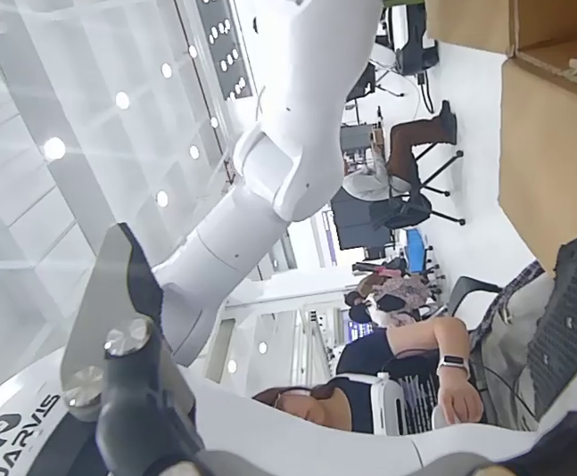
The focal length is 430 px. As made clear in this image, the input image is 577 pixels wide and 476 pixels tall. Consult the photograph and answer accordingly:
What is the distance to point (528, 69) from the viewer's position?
231 millimetres

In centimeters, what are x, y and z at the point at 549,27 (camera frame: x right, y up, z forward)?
(18.6, 15.3, 26.9)

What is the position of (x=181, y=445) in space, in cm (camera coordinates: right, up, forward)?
(-1.7, -3.3, 7.4)

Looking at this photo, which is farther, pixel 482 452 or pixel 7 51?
pixel 7 51

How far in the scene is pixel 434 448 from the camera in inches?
15.45

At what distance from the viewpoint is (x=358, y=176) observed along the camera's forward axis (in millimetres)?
3604

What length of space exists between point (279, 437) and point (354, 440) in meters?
0.073

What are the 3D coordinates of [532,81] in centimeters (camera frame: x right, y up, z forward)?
(14.1, 9.1, 22.4)

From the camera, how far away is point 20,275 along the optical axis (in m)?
4.344

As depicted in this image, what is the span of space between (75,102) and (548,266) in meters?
5.371

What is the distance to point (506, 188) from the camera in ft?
0.981

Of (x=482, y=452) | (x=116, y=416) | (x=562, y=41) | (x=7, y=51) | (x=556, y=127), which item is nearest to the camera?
(x=116, y=416)

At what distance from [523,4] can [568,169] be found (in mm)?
148

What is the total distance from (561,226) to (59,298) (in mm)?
5083

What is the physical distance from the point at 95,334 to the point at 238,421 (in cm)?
34.5

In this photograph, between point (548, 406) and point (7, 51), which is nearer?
point (548, 406)

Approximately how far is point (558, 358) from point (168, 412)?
0.250 feet

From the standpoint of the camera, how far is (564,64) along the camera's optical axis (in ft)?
0.673

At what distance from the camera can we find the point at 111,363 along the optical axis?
0.088 m

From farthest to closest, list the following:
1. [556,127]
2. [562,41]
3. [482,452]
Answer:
[482,452] > [562,41] > [556,127]

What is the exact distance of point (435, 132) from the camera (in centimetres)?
308.5

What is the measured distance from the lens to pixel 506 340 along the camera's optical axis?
90.9cm
